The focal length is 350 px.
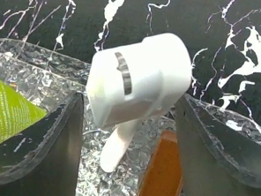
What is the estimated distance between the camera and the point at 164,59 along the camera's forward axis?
0.078 metres

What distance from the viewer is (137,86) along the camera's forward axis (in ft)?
0.256

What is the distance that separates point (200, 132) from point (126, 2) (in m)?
0.215

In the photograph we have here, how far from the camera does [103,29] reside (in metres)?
0.290

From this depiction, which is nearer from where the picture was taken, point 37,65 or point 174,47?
point 174,47

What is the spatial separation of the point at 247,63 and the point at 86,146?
14.9 centimetres

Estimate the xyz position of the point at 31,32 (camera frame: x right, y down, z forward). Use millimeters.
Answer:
(-86, -57, 296)

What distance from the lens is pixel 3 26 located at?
30.0 centimetres

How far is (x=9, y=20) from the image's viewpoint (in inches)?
11.82

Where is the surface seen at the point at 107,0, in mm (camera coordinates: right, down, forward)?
(-20, -85, 295)

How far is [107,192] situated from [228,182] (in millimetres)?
133

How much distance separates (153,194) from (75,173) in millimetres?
61

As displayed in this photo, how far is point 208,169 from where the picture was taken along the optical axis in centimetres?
8.8

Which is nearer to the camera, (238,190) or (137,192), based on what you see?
(238,190)

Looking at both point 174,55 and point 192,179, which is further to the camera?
point 192,179

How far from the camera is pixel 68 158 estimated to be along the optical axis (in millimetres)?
115

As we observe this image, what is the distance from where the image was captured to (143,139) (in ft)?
0.645
